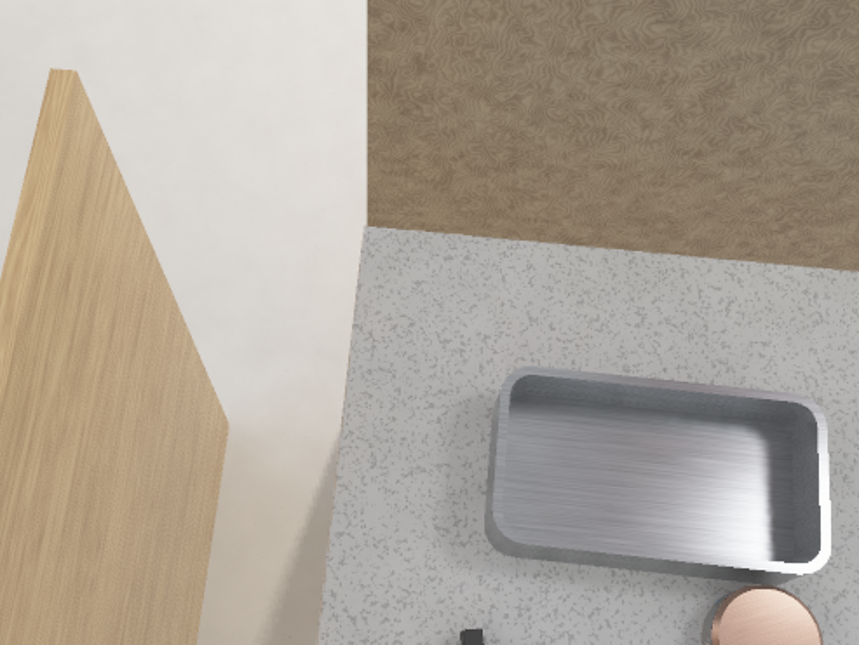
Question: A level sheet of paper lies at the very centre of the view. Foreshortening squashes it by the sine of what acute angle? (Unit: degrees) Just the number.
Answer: 68

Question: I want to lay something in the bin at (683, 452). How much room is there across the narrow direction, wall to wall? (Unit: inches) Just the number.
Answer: 5.1

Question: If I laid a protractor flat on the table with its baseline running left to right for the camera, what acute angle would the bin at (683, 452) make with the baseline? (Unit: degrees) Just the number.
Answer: 5

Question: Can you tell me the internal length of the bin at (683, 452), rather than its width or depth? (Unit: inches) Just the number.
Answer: 9.6

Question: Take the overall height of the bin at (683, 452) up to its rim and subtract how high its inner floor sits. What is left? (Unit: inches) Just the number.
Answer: 2.1

